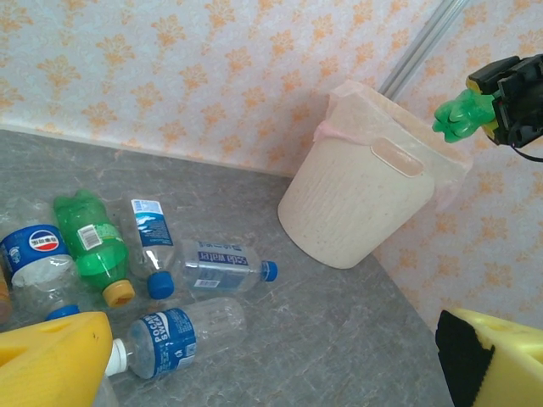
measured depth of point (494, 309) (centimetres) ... 66
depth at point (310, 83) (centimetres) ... 77
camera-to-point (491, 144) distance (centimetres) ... 69
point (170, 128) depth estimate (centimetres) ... 69
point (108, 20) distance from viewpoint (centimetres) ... 51
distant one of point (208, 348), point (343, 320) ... point (343, 320)
